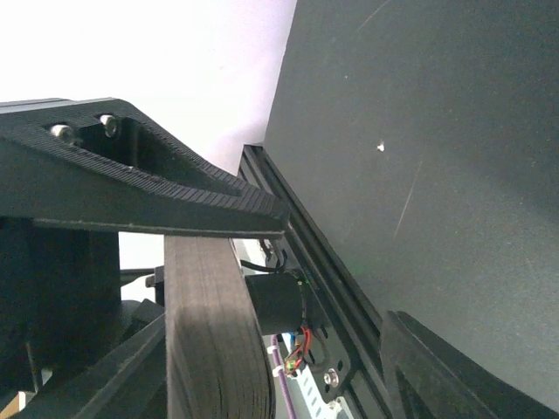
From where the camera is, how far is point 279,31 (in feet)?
1.61

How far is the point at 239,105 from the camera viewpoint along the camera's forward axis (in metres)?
0.55

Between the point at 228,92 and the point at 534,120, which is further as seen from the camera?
the point at 228,92

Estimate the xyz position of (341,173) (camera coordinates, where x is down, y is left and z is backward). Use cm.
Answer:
(-3.5, -6.2, -32.2)

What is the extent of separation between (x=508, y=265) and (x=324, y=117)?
0.748 feet

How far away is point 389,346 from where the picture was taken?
8.7 cm

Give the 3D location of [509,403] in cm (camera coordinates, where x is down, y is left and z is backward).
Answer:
(2.8, -3.4, -5.0)

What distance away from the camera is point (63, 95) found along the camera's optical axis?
0.48 m

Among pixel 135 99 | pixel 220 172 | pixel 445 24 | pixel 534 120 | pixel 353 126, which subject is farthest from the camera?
pixel 135 99

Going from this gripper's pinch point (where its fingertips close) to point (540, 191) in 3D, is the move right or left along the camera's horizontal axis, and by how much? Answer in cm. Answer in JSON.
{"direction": "right", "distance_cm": 12.6}

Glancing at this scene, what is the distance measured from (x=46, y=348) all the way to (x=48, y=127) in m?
0.08

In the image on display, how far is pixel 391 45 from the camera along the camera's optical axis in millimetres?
262

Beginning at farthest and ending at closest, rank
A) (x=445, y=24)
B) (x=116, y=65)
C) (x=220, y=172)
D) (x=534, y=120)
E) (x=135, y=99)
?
1. (x=135, y=99)
2. (x=116, y=65)
3. (x=445, y=24)
4. (x=534, y=120)
5. (x=220, y=172)

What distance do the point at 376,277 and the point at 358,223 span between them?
4.9 centimetres

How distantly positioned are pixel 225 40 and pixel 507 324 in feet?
1.54

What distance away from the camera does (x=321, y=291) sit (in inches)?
13.07

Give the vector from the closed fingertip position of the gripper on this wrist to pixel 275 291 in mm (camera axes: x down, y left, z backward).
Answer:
(48, 3, -244)

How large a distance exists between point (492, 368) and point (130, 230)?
20.0cm

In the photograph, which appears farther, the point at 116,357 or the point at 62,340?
the point at 62,340

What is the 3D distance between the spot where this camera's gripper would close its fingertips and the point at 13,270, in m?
0.08

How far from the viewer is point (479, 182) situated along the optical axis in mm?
193

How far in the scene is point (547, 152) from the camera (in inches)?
6.37

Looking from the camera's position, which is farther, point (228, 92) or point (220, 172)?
point (228, 92)

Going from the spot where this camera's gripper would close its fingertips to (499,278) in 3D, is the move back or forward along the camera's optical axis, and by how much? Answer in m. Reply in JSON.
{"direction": "forward", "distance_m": 0.086}

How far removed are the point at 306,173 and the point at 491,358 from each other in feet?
0.83

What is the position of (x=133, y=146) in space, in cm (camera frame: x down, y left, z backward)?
(-2.3, 5.0, -12.0)

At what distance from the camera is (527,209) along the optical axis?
169 millimetres
